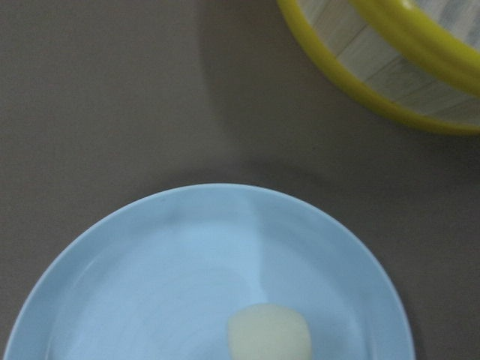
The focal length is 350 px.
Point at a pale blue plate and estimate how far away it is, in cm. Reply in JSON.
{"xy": [148, 285], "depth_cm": 16.8}
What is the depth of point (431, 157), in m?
0.186
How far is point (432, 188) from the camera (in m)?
0.185
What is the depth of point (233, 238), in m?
0.170
